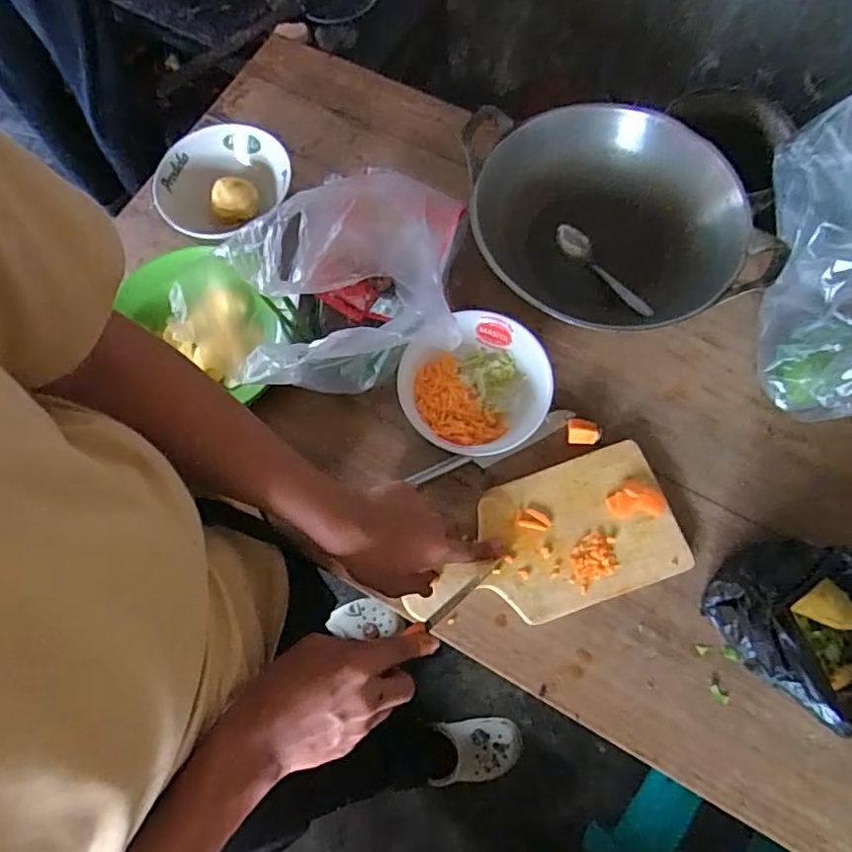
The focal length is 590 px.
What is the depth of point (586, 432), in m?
0.616
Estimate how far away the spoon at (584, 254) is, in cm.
69.0
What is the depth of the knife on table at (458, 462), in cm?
62.7
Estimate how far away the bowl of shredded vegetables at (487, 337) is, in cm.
62.6
